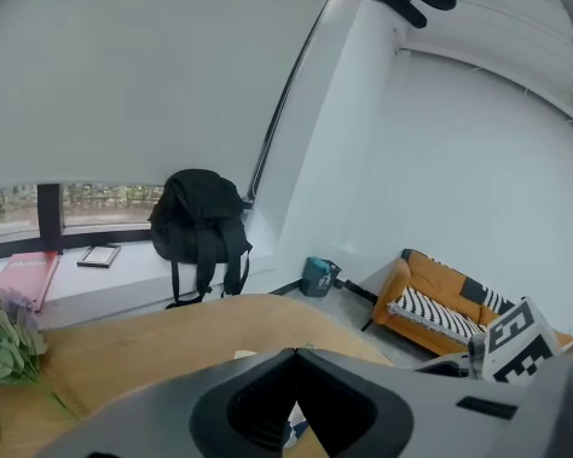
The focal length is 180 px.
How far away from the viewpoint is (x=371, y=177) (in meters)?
1.633

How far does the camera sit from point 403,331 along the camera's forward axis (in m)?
0.912

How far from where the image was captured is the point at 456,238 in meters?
1.233

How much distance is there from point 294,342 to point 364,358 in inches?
6.64

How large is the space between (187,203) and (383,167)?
1.646 m

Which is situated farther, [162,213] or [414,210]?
[414,210]

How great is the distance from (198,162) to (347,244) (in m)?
1.470

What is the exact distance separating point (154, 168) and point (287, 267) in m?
0.906

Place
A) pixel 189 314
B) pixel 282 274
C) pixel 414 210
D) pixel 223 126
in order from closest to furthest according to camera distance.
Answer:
pixel 189 314 → pixel 223 126 → pixel 282 274 → pixel 414 210

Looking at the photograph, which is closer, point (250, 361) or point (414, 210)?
point (250, 361)

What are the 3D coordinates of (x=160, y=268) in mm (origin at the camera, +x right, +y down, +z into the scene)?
(-414, 116, 521)

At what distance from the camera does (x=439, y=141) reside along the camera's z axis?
131.1cm

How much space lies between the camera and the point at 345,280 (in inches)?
68.15

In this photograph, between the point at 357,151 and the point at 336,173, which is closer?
the point at 336,173

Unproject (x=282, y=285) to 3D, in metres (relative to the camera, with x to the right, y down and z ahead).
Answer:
(-0.032, 0.396, 1.227)

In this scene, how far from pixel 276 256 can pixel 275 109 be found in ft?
2.641

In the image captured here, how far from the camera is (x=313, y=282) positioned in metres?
1.354

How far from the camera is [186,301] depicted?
566 mm

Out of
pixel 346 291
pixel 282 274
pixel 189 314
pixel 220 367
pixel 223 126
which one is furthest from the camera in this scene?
pixel 346 291

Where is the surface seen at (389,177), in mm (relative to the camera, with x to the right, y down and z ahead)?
(933, -505, 1547)

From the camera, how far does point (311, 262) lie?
138.7cm

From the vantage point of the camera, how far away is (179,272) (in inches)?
21.33

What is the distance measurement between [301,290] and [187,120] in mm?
1330
